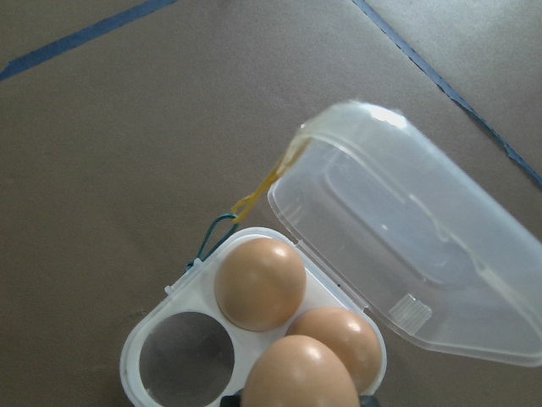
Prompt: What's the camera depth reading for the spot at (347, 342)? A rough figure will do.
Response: About 0.18 m

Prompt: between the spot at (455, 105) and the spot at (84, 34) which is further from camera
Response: The spot at (455, 105)

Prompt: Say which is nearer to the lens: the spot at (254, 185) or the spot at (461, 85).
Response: The spot at (254, 185)

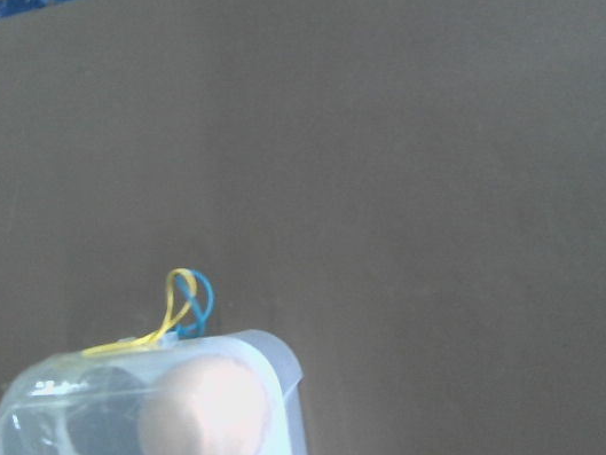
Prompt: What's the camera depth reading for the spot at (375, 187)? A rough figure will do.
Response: About 0.22 m

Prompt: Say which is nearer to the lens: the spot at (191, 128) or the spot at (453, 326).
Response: The spot at (453, 326)

